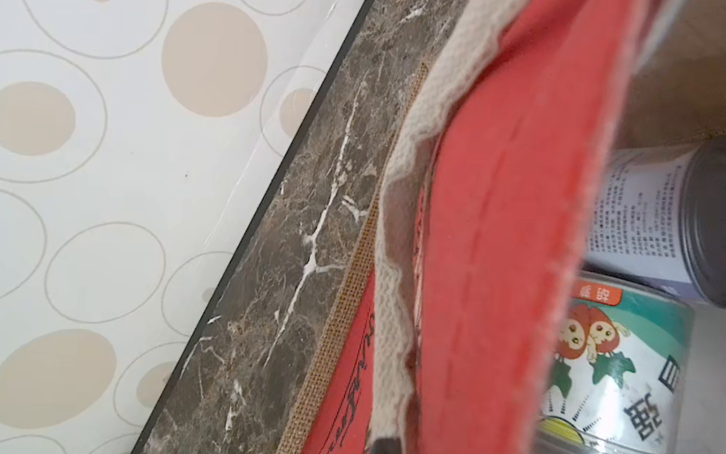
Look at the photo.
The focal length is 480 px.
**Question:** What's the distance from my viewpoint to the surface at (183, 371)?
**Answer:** about 56.0cm

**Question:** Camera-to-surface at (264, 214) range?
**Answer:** about 56.1cm

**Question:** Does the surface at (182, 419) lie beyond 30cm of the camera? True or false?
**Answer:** true

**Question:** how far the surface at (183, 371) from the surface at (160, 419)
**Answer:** about 5.5cm

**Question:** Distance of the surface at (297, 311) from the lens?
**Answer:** about 47.6cm

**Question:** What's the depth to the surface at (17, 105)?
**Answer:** about 40.5cm

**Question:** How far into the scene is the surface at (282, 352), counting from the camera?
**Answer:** about 47.6cm

